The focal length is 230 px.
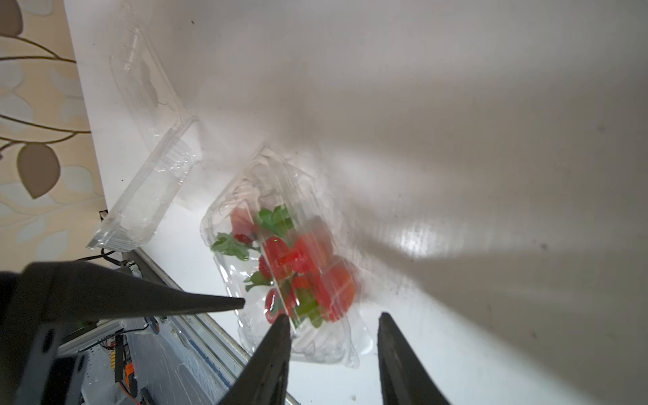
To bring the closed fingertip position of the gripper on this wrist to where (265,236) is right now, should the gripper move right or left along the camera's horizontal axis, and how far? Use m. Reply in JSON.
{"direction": "left", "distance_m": 0.037}

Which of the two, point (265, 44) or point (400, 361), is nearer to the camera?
point (400, 361)

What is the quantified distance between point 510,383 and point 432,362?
0.031m

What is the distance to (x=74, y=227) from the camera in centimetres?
57.4

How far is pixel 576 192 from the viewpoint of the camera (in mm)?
73

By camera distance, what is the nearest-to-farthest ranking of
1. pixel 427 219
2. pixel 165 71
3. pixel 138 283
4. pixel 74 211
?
pixel 427 219 → pixel 138 283 → pixel 165 71 → pixel 74 211

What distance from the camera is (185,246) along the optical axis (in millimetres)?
264

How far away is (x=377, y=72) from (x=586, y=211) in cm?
8.6

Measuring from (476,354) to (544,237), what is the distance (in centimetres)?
5.7

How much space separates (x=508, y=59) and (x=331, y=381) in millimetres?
191

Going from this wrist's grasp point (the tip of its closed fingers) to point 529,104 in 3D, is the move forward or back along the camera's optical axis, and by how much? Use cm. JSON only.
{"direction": "back", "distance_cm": 2.1}

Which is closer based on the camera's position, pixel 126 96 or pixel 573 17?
pixel 573 17

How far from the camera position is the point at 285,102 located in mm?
133

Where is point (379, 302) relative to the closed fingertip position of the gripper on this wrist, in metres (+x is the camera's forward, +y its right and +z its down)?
(0.030, 0.030, 0.002)

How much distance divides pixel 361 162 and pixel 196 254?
22.3 cm

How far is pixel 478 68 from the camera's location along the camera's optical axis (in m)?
0.080

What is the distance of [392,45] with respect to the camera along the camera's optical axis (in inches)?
3.70

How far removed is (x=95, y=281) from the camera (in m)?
0.113

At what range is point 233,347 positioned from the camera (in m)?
0.242

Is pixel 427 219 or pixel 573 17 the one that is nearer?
pixel 573 17

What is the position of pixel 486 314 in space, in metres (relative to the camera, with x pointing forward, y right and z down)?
(0.096, 0.069, 0.045)

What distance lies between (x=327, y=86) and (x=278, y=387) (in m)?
0.122

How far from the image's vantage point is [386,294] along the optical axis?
122 millimetres

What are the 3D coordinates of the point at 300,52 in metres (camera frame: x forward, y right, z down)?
(0.121, -0.013, -0.073)

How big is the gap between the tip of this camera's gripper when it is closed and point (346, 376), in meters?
0.081

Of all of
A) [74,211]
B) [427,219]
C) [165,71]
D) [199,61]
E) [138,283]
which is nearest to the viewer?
[427,219]

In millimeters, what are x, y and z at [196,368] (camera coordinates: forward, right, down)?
(324, -184, 224)
